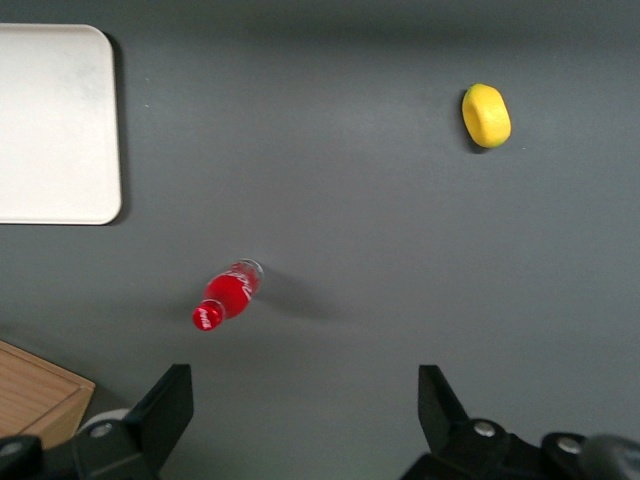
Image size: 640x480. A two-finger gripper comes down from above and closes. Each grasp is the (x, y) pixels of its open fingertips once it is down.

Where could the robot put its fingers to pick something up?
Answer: [[455, 125], [511, 114]]

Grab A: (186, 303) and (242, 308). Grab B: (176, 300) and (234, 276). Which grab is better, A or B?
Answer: A

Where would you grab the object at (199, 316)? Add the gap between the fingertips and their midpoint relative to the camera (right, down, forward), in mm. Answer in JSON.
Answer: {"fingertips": [[195, 294], [231, 325]], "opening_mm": 51, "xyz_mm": [-120, 75, 419]}

